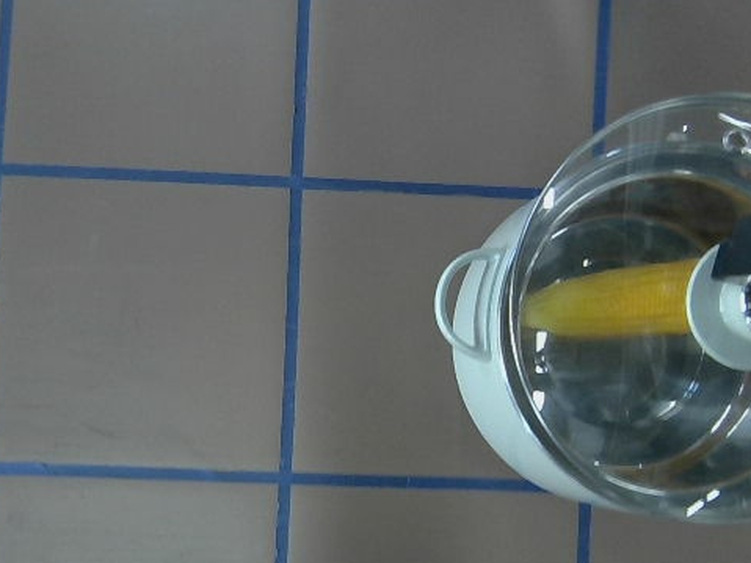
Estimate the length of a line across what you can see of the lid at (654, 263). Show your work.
Physical size ≈ 24.7 cm
Edge pixels: (654, 105), (654, 513)
Size in the image = 513 - 105 = 408 px
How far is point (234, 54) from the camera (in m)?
0.587
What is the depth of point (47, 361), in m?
0.572
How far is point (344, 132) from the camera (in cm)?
58.6
